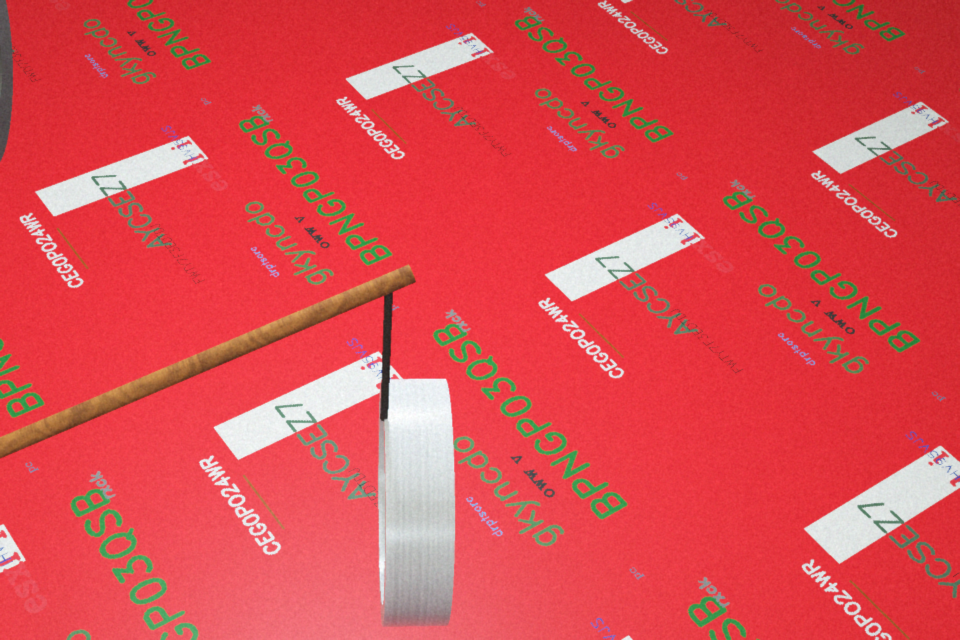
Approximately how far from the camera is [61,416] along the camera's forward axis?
0.496 metres

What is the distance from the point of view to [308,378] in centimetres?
93.4

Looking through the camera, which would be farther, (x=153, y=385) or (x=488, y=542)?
(x=488, y=542)

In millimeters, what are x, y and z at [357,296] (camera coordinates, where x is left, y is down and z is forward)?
(40, -8, 505)

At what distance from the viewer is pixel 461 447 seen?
904mm

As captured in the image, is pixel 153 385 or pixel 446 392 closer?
pixel 153 385

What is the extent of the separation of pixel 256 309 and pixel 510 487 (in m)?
0.205

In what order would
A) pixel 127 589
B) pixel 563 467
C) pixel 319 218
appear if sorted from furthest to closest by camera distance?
pixel 319 218
pixel 563 467
pixel 127 589

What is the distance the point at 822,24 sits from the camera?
1231 mm

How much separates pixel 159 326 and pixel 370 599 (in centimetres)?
23.7

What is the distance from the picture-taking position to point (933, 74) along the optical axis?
119.4 cm

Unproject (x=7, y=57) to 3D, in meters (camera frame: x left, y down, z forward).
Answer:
(0.166, -0.092, 0.548)

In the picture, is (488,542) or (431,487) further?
(488,542)

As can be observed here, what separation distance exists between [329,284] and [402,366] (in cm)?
8.3

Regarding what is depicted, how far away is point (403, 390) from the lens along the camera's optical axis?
57.1 centimetres

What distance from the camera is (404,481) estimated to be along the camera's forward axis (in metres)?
0.544

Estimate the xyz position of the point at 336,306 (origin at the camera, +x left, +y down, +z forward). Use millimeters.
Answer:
(46, -4, 504)

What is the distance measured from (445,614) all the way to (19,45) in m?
0.732

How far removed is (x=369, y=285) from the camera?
50.6cm

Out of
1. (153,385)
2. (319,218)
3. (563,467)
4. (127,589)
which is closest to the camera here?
(153,385)

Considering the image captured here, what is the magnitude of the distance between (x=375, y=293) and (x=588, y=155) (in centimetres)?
61.2

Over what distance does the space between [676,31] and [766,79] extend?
8.4cm

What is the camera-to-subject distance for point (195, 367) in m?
0.500
